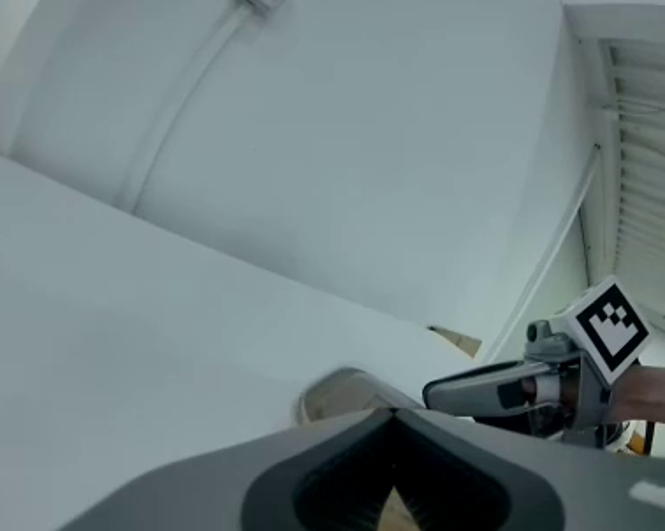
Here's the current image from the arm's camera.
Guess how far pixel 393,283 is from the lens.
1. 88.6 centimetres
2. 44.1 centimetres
1
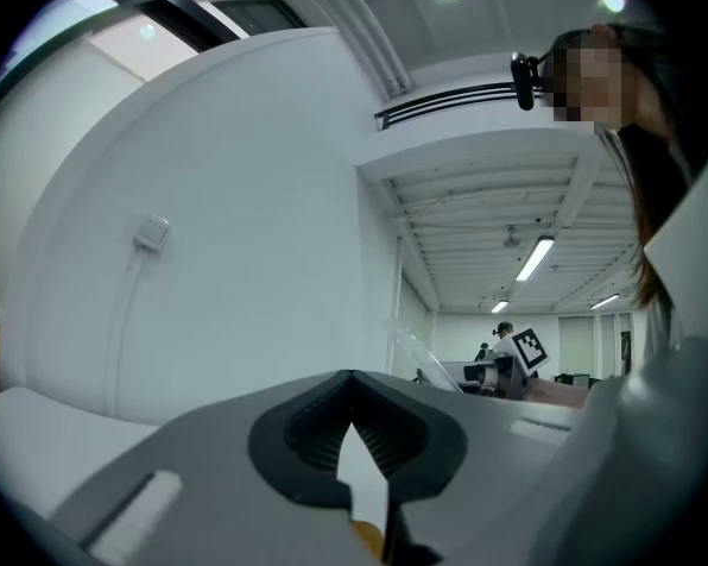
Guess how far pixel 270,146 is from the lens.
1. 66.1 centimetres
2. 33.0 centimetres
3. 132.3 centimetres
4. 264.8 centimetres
1
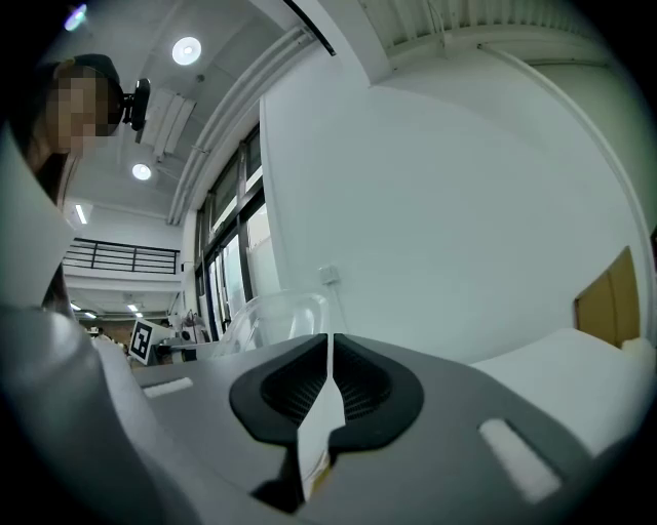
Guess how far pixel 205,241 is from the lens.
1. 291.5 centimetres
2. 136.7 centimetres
1
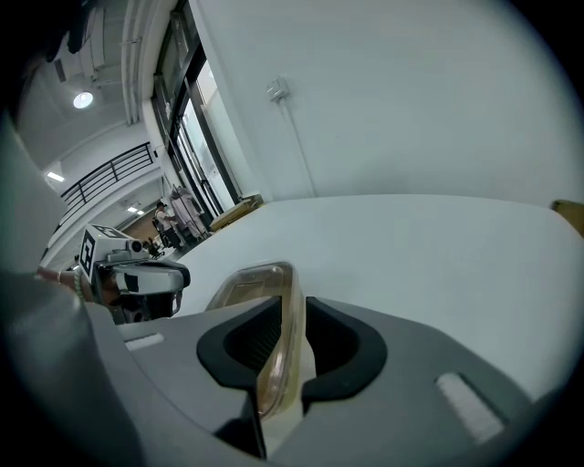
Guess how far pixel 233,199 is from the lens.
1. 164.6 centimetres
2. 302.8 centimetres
1
